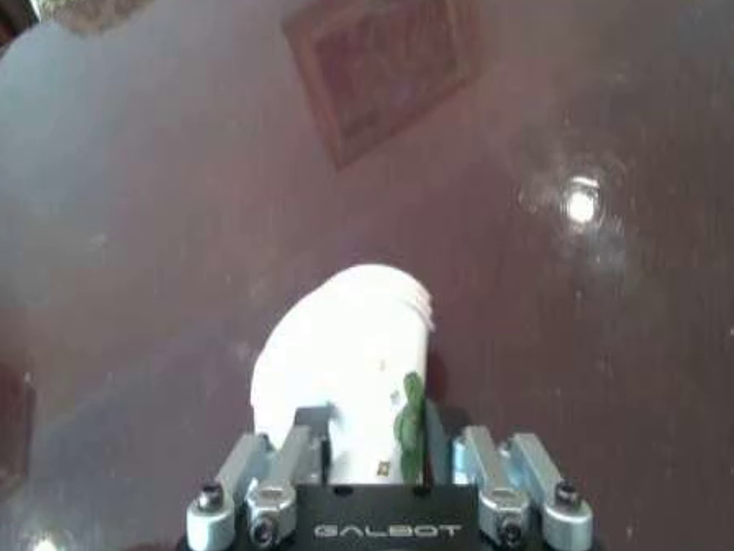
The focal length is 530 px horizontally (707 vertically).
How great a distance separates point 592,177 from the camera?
11.32 inches

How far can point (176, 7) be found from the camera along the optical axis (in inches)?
20.97

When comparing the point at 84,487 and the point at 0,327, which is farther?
the point at 0,327

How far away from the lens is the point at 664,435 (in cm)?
22.3

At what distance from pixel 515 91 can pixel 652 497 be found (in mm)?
193

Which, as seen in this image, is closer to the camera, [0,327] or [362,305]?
[362,305]

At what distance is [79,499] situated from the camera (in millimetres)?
290

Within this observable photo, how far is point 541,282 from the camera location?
10.56 inches

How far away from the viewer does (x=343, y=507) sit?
0.14m

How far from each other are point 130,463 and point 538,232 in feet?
0.79

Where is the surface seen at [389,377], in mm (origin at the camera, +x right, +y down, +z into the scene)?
(9, 30, 210)

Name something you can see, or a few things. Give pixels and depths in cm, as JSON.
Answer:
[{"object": "crumpled white paper", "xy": [341, 348], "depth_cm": 21.8}]

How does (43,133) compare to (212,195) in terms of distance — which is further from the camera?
(43,133)

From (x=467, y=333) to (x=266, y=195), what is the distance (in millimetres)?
163

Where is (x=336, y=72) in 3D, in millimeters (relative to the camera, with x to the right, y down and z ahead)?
(-23, -116, 398)

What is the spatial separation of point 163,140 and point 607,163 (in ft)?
1.09

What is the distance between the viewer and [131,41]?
530mm

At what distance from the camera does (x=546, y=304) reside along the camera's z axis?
0.862ft
